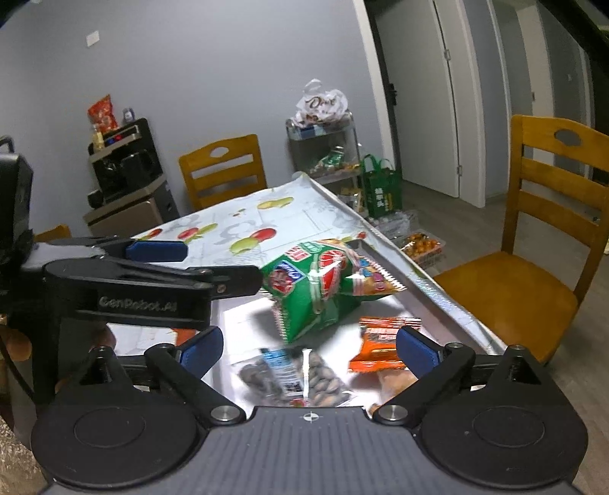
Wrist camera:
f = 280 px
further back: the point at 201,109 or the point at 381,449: point at 201,109
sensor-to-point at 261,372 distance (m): 0.21
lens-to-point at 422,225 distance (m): 2.04
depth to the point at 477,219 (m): 1.95
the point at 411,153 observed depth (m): 2.66
